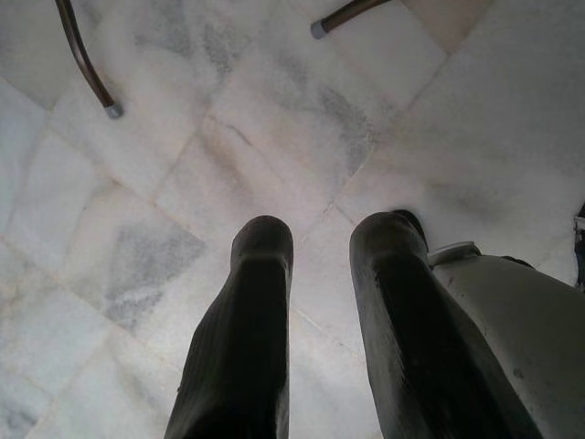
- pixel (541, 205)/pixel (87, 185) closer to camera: pixel (541, 205)
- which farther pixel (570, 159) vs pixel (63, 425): pixel (63, 425)
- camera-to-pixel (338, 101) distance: 60.0 cm
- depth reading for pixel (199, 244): 66.2 cm
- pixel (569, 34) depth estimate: 54.2 cm
